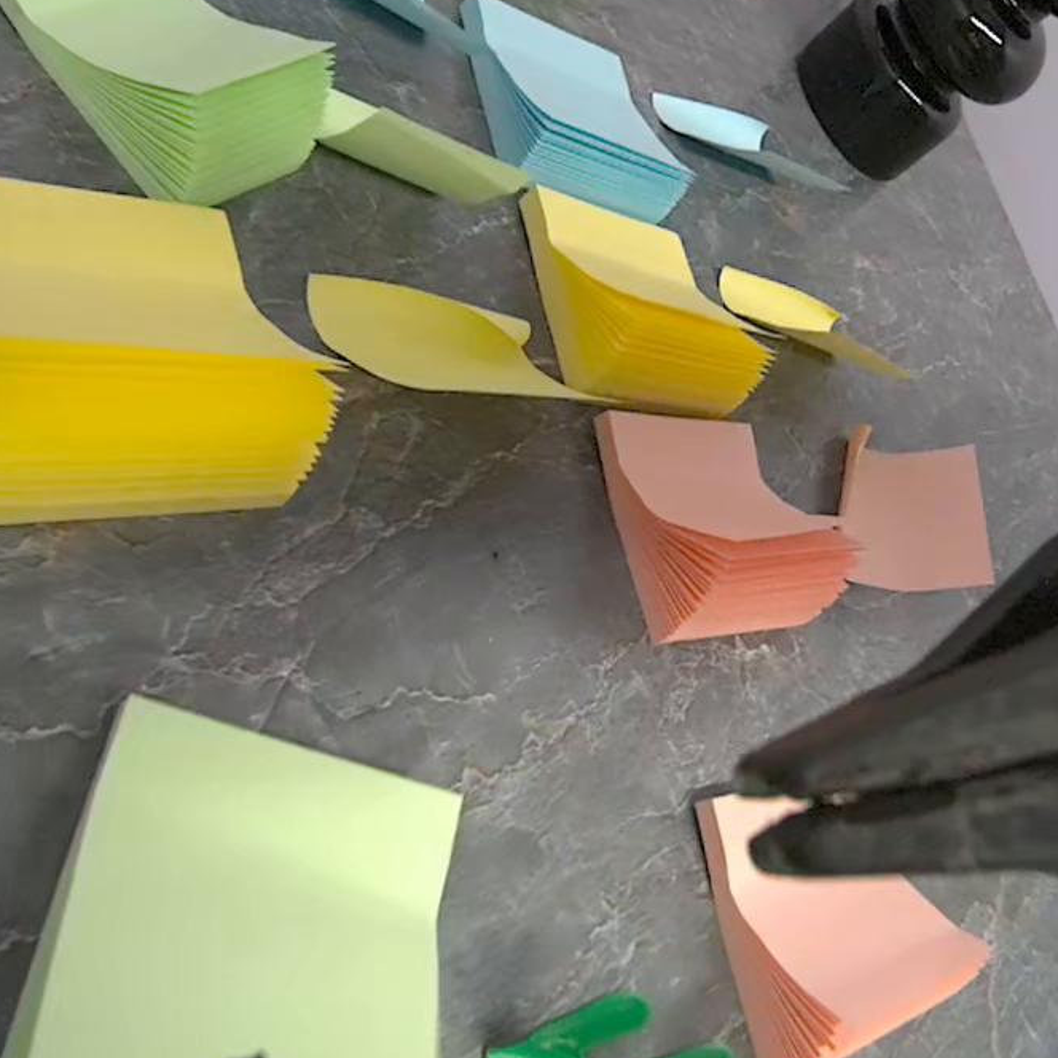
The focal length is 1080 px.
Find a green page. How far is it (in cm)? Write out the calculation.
Pixel: (241, 932)
Endpoints: (50, 917), (436, 1036)
Size in the image = sqrt((436 - 50)^2 + (1036 - 917)^2) = 404 px
Real size: about 7.8 cm
Distance from the camera = focal length * real size / size in the image = 1080 * 7.8 / 404 = 20.9 cm
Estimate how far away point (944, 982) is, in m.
0.32
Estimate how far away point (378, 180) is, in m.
0.34
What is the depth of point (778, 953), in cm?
30.1
